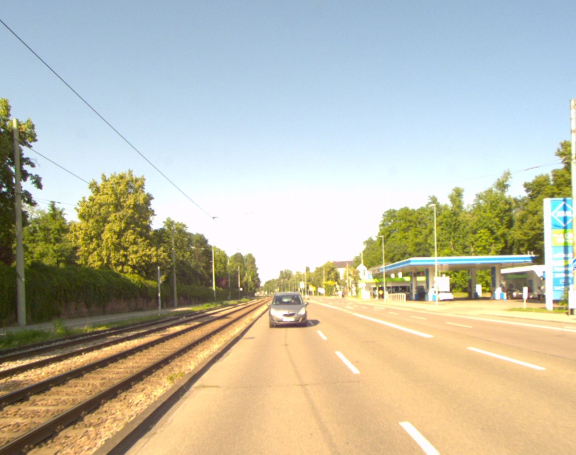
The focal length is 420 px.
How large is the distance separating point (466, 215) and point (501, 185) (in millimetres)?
7726

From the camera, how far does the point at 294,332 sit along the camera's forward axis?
17.1 meters

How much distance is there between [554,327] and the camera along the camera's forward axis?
19.1m

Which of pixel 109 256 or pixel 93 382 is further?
pixel 109 256

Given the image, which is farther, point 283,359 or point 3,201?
point 3,201

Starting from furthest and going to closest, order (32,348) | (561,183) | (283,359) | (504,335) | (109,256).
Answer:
(109,256)
(561,183)
(504,335)
(32,348)
(283,359)

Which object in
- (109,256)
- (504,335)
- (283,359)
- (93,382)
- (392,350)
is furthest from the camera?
(109,256)

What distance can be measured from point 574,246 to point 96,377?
90.0 ft

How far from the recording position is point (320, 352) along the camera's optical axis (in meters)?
11.6

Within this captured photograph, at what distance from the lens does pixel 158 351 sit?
42.6 feet

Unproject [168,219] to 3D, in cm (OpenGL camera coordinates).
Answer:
(-1934, 88, -6808)

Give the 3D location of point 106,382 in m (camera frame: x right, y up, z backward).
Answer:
(-3.89, -3.28, -8.46)

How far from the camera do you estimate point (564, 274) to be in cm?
2536

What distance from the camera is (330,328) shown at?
19.0 meters

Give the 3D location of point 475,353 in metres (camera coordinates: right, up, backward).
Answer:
(4.86, -3.29, -10.56)

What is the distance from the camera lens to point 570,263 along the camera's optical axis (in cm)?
2545

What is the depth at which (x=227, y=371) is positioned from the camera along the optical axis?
8.80m

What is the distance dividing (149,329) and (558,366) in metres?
18.7

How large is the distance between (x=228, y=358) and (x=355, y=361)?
3.41 metres

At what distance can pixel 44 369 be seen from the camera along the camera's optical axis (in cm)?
977

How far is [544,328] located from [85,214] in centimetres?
4547

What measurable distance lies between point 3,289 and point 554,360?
22042mm
